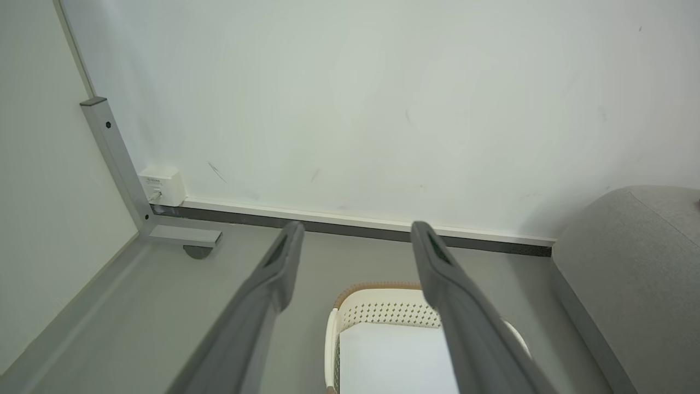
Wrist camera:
Q1. Estimate how far from the lens the point at (295,238) is.
A) 16 cm
B) 10 cm
C) 7 cm
A1. B) 10 cm

Q2. Tell me the distance from the viewpoint to the point at (385,169).
A) 34 cm
B) 265 cm
C) 67 cm
D) 134 cm
A2. C) 67 cm

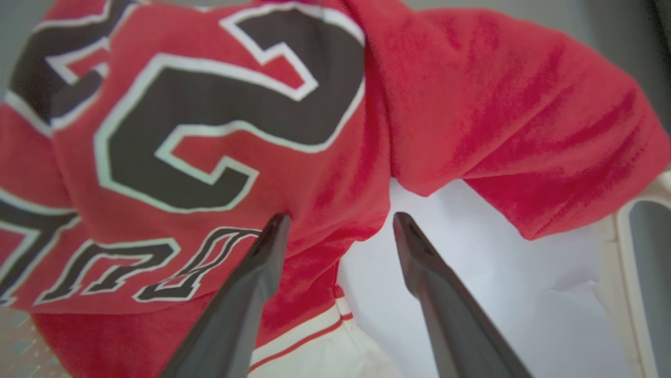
Q3. Estimate how far from the lens the point at (583,268) is.
A) 5 cm
B) 25 cm
C) 12 cm
A3. B) 25 cm

Q4. Tell me the distance from the viewpoint to the point at (611,272).
A) 53 cm
B) 25 cm
C) 17 cm
D) 36 cm
A4. B) 25 cm

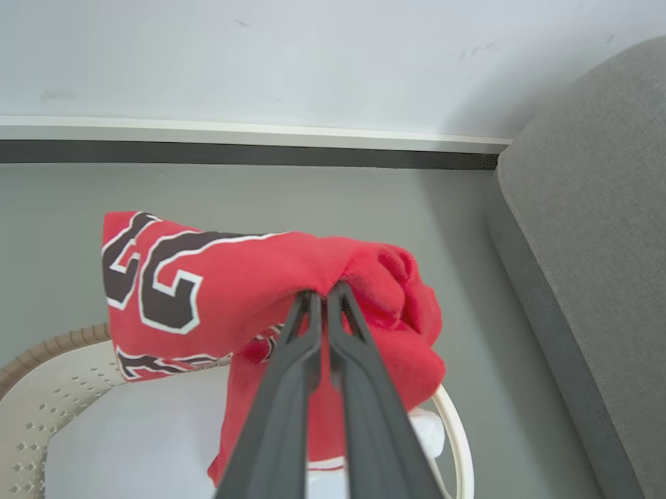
Q5. Estimate how far from the lens the point at (465,324) is.
A) 48 cm
B) 23 cm
A5. A) 48 cm

Q6. Tell me the distance from the viewpoint to the point at (328,57).
A) 58 cm
B) 84 cm
C) 41 cm
A6. C) 41 cm

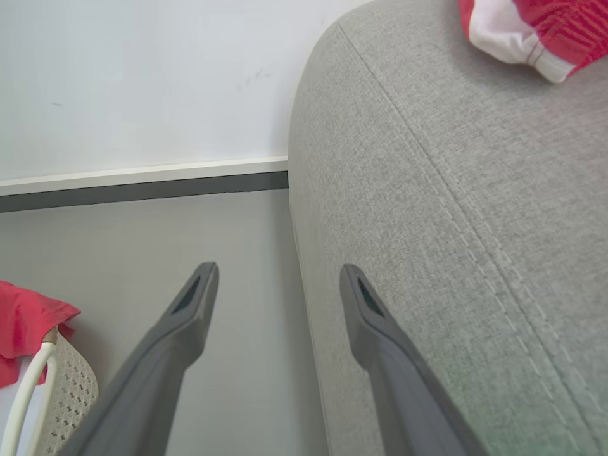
Q7. Estimate how far from the lens the point at (487,235) is.
A) 46 cm
B) 18 cm
C) 29 cm
D) 11 cm
A7. D) 11 cm

Q8. Tell me the distance from the viewpoint to the point at (584,375).
A) 5 cm
B) 8 cm
C) 22 cm
D) 13 cm
A8. B) 8 cm

